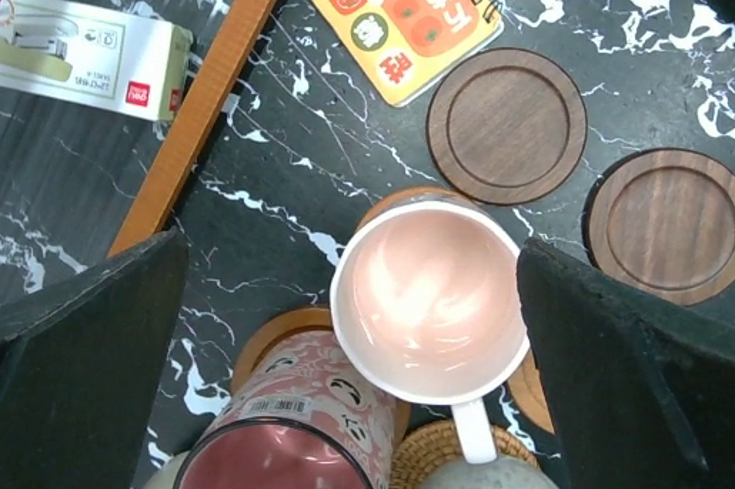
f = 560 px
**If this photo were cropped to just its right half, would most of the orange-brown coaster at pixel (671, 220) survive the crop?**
yes

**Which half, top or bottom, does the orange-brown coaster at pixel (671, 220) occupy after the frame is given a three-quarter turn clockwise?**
top

